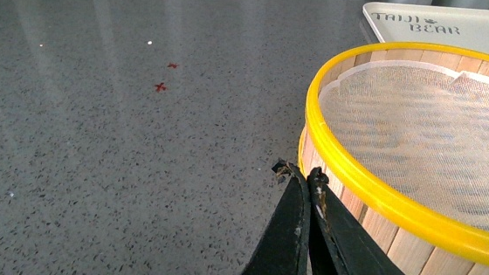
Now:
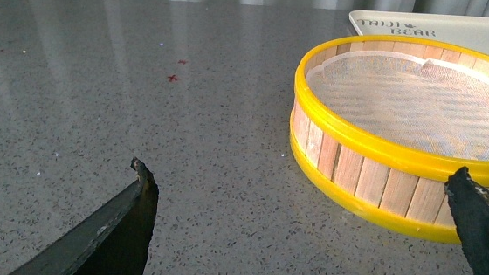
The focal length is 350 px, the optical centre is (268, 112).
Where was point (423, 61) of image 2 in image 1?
[456, 74]
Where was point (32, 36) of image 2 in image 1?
[4, 30]
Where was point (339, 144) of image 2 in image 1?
[365, 205]
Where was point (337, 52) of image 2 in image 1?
[355, 63]
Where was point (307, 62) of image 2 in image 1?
[321, 79]
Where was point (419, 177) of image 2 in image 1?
[475, 263]
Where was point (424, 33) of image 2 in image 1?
[447, 30]
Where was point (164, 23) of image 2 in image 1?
[155, 14]
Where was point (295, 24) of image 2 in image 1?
[302, 17]
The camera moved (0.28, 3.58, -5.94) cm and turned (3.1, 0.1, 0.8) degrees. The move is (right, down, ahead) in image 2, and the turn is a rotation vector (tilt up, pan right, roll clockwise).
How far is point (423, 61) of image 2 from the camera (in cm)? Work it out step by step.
In image 1: (456, 74)
Lens distortion: small
Corrected for the turn = (456, 74) rotated by (-3.1, -0.1, -0.8) degrees = (454, 90)
Shift in x = 454 - 423 = 31 px
Pixels from centre = 454 - 268 = 186 px
Depth = (focal length * move right - pixels from centre * move ahead) / shift = (350 * 0.28 - 186 * (-5.94)) / 31 = (98 - (-1104.84)) / 31 = 1202.84 / 31 = 38.8 cm
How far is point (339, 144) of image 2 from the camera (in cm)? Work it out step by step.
In image 1: (365, 205)
Lens distortion: small
Corrected for the turn = (365, 205) rotated by (-3.1, -0.1, -0.8) degrees = (367, 224)
Shift in y = 224 - 144 = 80 px
Pixels from centre = 224 - 112 = 112 px
Depth = (focal length * move down - pixels from centre * move ahead) / shift = (350 * 3.58 - 112 * (-5.94)) / 80 = (1253 - (-665.28)) / 80 = 1918.28 / 80 = 24.0 cm
